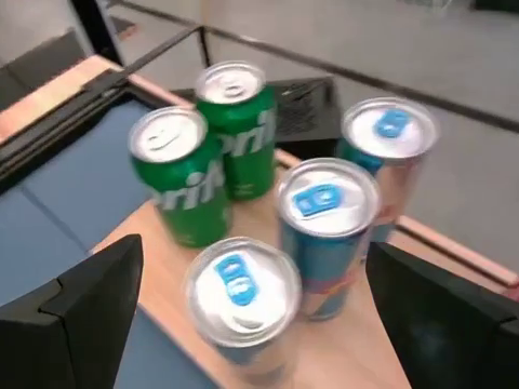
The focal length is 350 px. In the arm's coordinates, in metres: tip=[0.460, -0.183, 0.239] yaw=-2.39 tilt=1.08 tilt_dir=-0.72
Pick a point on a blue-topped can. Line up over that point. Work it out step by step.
Blue-topped can: at (239, 292)
Spot straight below the gripper: (273, 316)
Error right in the image ≈ -0.013 m
Error up in the image ≈ 0.011 m
Image right, in the arm's axes = (cos(yaw), sin(yaw)) = (cos(-2.39), sin(-2.39)) = (-0.731, -0.683)
Image up, in the arm's axes = (-sin(yaw), cos(yaw)) = (0.683, -0.731)
Move = error right · image right + error up · image up = -0.013 · (-0.731, -0.683) + 0.011 · (0.683, -0.731) = (0.017, 0.001) m
New position = tip + move = (0.460, -0.183) + (0.017, 0.001) = (0.477, -0.182) m
Length of the move = √(0.017² + 0.001²) = 0.017 m
Lined up before moving (within 0.02 m)? 0.017 < 0.02, so yes
